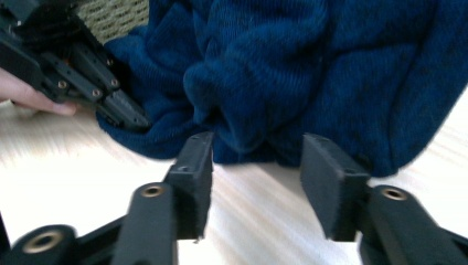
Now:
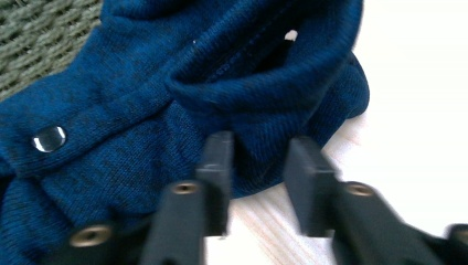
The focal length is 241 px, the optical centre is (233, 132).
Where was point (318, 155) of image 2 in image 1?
on the gripper
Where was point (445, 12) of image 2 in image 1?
out of view
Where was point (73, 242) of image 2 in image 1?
on the gripper
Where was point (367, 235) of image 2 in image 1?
on the gripper
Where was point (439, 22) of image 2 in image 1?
out of view
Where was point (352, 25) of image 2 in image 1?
out of view
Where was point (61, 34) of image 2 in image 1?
out of view
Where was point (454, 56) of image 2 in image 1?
out of view
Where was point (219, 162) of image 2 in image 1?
on the gripper
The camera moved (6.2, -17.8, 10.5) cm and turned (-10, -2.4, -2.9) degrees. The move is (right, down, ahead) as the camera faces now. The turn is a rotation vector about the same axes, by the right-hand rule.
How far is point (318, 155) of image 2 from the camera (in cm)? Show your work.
Match in image 1: it moves with the camera, so can't triangulate
Depth by eye ≈ 7.9 cm
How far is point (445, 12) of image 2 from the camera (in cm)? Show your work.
Match in image 1: out of view, so can't triangulate
Depth by eye ≈ 19.3 cm
